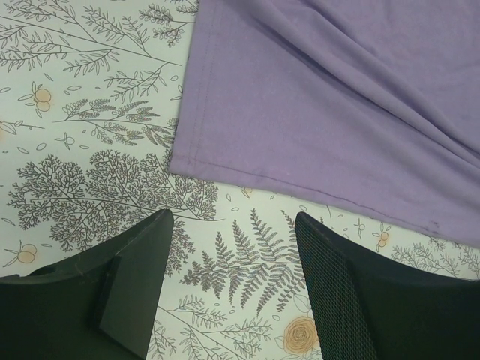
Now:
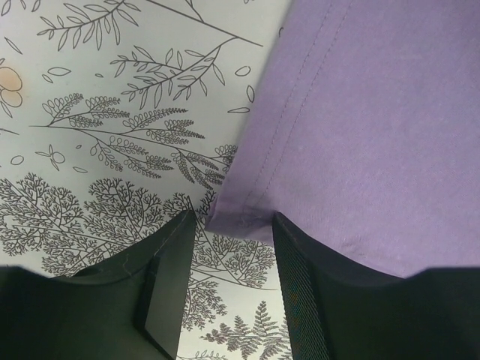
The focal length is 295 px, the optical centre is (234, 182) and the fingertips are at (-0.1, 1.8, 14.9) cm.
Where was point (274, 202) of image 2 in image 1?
[206, 149]
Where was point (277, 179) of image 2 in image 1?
[204, 134]
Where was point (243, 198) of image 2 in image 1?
[187, 151]
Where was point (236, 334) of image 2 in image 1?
[206, 271]
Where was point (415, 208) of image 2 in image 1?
[284, 140]
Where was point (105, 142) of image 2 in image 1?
[101, 126]
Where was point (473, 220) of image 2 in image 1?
[316, 142]
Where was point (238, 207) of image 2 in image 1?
[186, 158]
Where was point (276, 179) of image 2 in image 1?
[203, 134]
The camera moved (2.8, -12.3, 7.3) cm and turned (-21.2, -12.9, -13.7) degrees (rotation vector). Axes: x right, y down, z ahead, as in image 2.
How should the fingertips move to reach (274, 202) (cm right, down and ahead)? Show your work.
Same point in image 1: (206, 149)
Lens distortion: small
Without the rotation = (206, 149) rotated by (21.2, 12.9, 13.7) degrees = (298, 30)
Disparity in y = 30 - 202 = -172 px
Pixels from centre = 30 - 182 = -152 px
Depth = (focal length * move down - pixels from centre * move ahead) / disparity = (295 * (-12.3) - (-152) * 7.3) / (-172) = (-3628.5 - (-1109.6)) / (-172) = -2518.9 / (-172) = 14.6 cm
Right of the camera = (x - centre x) * depth / focal length = (274 - 234) * 14.6 / 295 = 2.0 cm
Down from the camera = (y - centre y) * depth / focal length = (202 - 182) * 14.6 / 295 = 1.0 cm
Offset = (right, down, depth) - fingertips = (2.0, 1.0, 14.6) - (-0.1, 1.8, 14.9) = (2.1, -0.8, -0.3) cm
If I closed now, would that point be between the fingertips? maybe
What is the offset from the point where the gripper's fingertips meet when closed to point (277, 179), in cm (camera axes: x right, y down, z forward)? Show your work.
Same point in image 1: (204, 134)
Lens distortion: small
Without the rotation = (204, 134) rotated by (21.2, 12.9, 13.7) degrees = (300, 10)
Disparity in y = 10 - 179 = -169 px
Pixels from centre = 10 - 182 = -172 px
Depth = (focal length * move down - pixels from centre * move ahead) / disparity = (295 * (-12.3) - (-172) * 7.3) / (-169) = (-3628.5 - (-1255.6)) / (-169) = -2372.9 / (-169) = 14.0 cm
Right of the camera = (x - centre x) * depth / focal length = (277 - 234) * 14.0 / 295 = 2.0 cm
Down from the camera = (y - centre y) * depth / focal length = (179 - 182) * 14.0 / 295 = -0.1 cm
Offset = (right, down, depth) - fingertips = (2.0, -0.1, 14.0) - (-0.1, 1.8, 14.9) = (2.1, -1.9, -0.9) cm
If I closed now, would that point be between the fingertips? no
